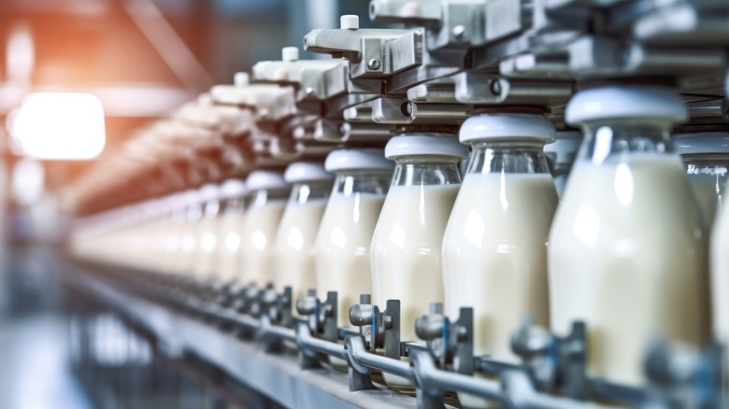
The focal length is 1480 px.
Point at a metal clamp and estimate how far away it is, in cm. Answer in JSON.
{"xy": [554, 359], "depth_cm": 85.1}
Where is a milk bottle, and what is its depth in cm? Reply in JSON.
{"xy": [629, 234], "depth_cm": 84.0}
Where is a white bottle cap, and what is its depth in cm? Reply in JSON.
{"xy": [626, 105], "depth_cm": 85.8}
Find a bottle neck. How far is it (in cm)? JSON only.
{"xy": [624, 141], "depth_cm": 87.0}
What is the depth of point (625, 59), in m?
0.850
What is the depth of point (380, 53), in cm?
114.8
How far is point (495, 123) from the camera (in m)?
0.998
